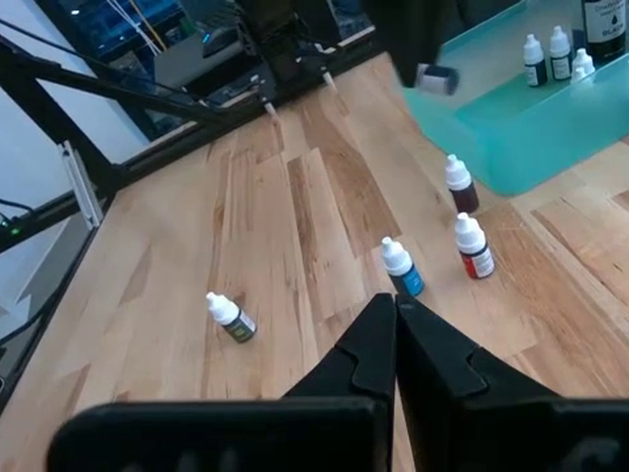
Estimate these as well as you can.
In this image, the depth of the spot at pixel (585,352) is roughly 20.4 centimetres.
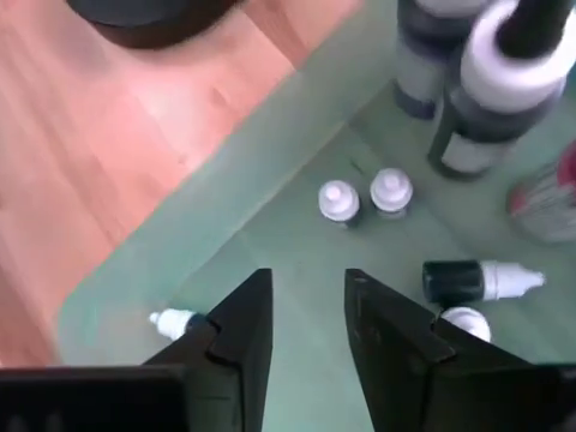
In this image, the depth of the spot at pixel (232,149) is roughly 23.1 centimetres.
